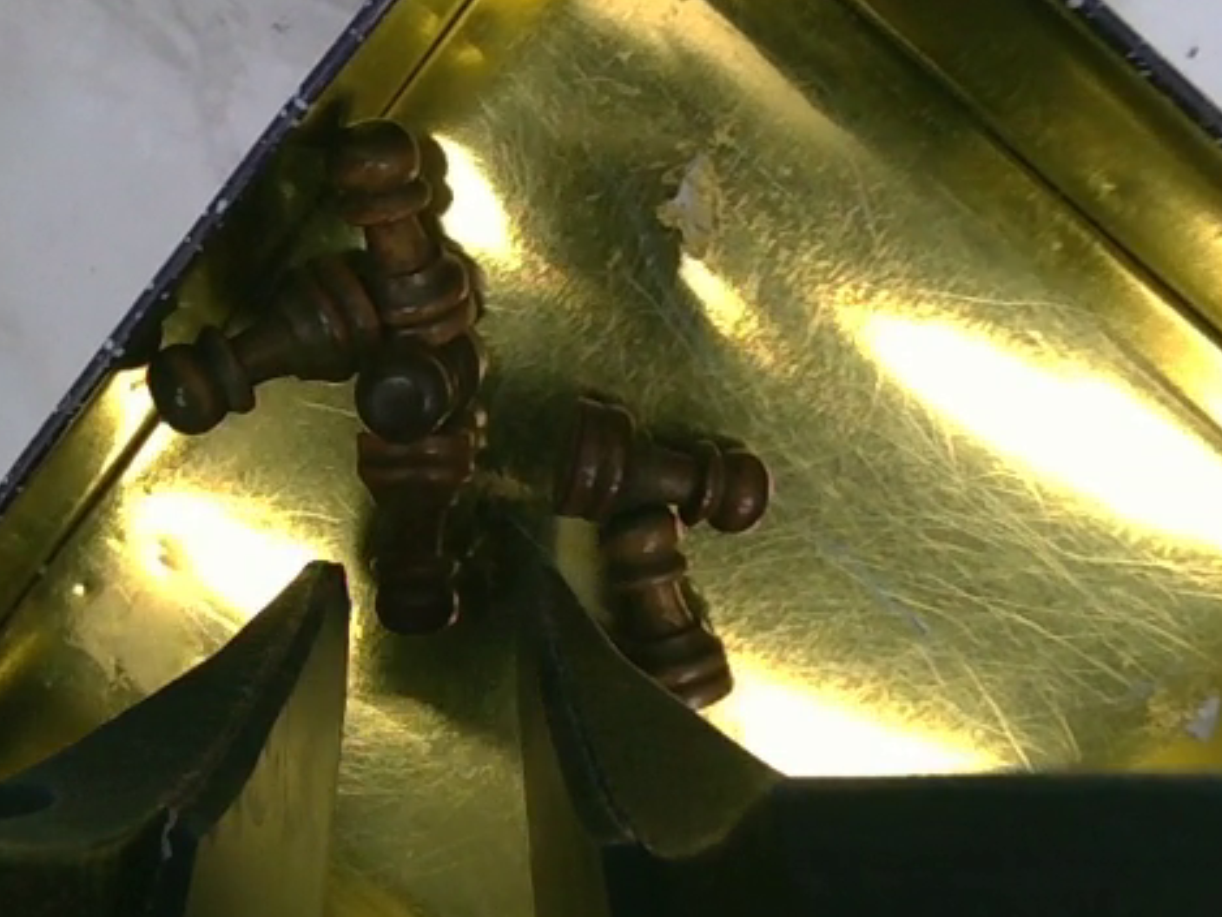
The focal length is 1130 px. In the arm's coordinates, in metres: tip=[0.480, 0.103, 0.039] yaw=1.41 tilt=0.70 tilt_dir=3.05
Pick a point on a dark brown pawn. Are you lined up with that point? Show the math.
Dark brown pawn: at (308, 339)
Spot straight below the gripper: (430, 585)
Gap right in the image ~ -0.013 m
Gap up in the image ~ 0.032 m
Image right, in the arm's axes = (cos(yaw), sin(yaw)) = (cos(1.41), sin(1.41)) = (0.160, 0.987)
Image up, in the arm's axes = (-sin(yaw), cos(yaw)) = (-0.987, 0.160)
Move = gap right * image right + gap up * image up = -0.013 * (0.160, 0.987) + 0.032 * (-0.987, 0.160) = (-0.034, -0.008) m
Target = tip + move = (0.480, 0.103) + (-0.034, -0.008) = (0.446, 0.095) m
Distance to move = sqrt((-0.034)**2 + (-0.008)**2) = 0.035 m
Lined up (within 0.02 m)? 0.035 >= 0.02, so no
